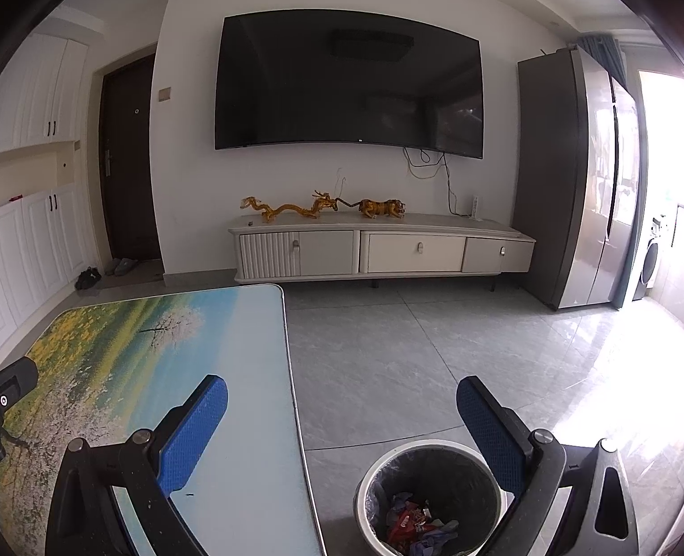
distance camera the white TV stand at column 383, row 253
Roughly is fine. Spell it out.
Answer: One hundred thirty-nine centimetres
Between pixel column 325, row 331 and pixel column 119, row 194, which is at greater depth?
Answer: Pixel column 119, row 194
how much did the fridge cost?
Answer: i can't tell the fridge's price from a photo.
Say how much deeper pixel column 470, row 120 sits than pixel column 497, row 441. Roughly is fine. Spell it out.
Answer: One hundred twenty-eight centimetres
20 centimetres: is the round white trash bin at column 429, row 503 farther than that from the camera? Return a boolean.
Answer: True
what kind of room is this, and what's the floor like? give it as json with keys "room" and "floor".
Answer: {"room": "living room", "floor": "shiny grey tiles"}
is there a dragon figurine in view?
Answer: yes, a golden one
